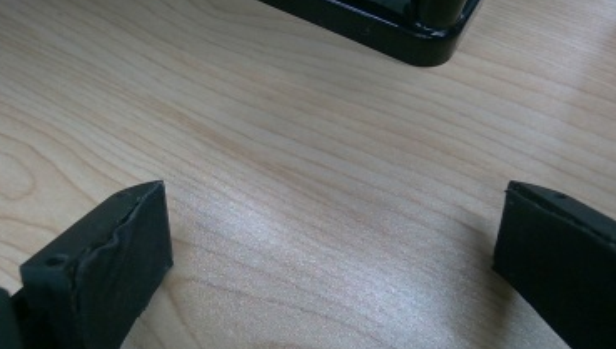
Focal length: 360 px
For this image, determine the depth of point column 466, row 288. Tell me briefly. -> Measured from the camera, point column 466, row 288 is 3.7 inches away.
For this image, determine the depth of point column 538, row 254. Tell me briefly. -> Measured from the camera, point column 538, row 254 is 2.9 inches away.
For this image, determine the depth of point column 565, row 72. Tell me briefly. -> Measured from the camera, point column 565, row 72 is 5.0 inches away.
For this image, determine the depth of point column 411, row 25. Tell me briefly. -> Measured from the camera, point column 411, row 25 is 4.8 inches away.
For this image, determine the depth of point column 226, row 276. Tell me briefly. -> Measured from the camera, point column 226, row 276 is 3.7 inches away.
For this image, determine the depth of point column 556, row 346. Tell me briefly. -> Measured from the camera, point column 556, row 346 is 3.4 inches away.
